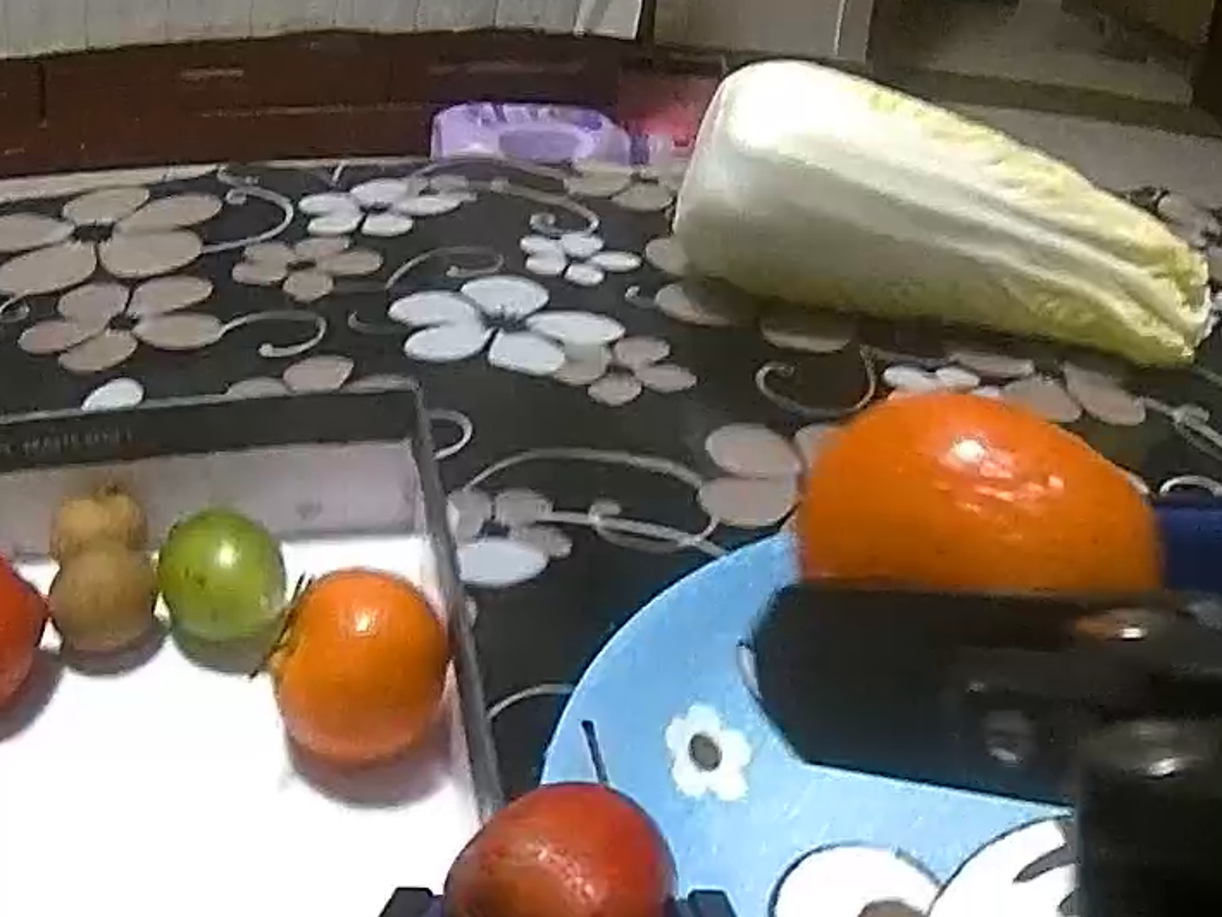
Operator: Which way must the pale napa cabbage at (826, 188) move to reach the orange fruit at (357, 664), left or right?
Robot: left
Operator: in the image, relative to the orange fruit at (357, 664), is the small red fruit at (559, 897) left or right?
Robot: right
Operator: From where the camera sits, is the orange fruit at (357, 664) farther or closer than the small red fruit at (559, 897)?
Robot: farther
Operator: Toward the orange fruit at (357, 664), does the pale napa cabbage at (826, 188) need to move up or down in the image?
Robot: down
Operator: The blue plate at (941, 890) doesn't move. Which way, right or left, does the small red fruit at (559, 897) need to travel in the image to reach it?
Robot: right
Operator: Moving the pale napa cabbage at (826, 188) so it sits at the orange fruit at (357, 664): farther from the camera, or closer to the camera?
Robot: closer
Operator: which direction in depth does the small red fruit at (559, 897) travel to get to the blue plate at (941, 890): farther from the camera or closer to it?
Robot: farther
